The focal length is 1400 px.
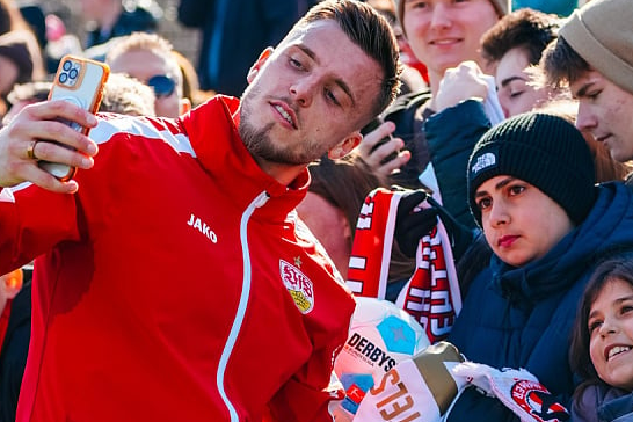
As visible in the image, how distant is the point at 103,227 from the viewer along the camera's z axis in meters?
3.23

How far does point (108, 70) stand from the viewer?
293cm

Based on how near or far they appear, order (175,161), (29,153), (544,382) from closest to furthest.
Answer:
(29,153) < (175,161) < (544,382)

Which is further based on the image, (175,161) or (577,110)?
(577,110)

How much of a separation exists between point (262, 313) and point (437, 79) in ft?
8.61

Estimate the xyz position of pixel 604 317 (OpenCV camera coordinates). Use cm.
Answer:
(82, 30, 397)

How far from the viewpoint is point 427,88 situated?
6.11 m

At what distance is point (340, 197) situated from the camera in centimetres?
514

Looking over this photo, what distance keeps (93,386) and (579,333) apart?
5.05 ft

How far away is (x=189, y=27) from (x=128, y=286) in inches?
235

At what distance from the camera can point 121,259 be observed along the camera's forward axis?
10.6ft

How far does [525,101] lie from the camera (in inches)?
211

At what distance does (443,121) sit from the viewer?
508 cm

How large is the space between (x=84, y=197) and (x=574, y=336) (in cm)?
162

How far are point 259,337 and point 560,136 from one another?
1.52 metres

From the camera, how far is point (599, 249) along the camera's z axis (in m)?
4.26

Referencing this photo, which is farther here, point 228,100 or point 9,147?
point 228,100

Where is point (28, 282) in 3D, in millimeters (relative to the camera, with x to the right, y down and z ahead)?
(-1038, 257, 5066)

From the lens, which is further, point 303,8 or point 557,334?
point 303,8

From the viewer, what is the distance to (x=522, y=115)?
15.0 ft

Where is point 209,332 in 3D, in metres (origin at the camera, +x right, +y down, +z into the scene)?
(-0.25, 0.29, 3.31)

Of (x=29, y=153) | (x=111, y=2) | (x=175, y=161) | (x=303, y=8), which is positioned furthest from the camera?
(x=111, y=2)

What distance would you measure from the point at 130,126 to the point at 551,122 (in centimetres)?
169
